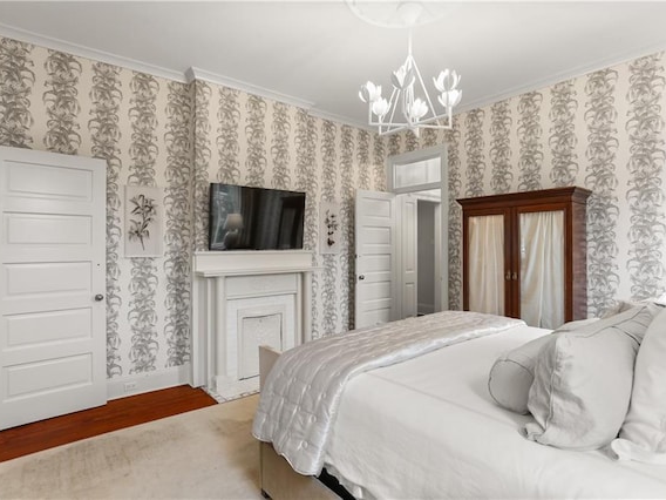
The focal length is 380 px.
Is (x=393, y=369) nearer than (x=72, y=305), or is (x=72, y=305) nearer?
(x=393, y=369)

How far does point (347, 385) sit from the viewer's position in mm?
1550

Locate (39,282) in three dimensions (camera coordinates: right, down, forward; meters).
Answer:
(-2.20, 0.24, 2.79)

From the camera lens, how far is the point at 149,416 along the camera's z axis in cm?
288

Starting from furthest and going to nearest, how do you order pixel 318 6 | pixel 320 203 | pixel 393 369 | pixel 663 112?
1. pixel 320 203
2. pixel 663 112
3. pixel 318 6
4. pixel 393 369

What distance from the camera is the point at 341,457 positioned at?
1438mm

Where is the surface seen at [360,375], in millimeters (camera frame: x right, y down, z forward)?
(114, 523, 1602)

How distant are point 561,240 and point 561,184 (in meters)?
0.68

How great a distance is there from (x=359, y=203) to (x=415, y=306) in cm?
217

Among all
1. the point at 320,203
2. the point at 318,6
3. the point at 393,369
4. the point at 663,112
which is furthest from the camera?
the point at 320,203

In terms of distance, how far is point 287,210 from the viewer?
4.01 metres

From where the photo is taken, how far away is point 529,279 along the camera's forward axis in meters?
3.45

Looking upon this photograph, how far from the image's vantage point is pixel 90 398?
3.00m

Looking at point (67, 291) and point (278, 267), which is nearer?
point (67, 291)

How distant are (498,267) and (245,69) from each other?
298 cm

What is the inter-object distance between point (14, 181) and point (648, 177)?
16.1ft

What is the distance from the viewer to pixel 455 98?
218 centimetres

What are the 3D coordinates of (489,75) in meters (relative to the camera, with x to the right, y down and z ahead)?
(1.46, -1.63, 3.63)

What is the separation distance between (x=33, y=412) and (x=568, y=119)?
510 centimetres

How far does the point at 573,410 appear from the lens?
1.03m

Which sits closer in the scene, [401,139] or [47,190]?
[47,190]

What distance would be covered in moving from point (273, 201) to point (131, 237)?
53.2 inches

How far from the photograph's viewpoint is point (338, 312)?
15.6 ft
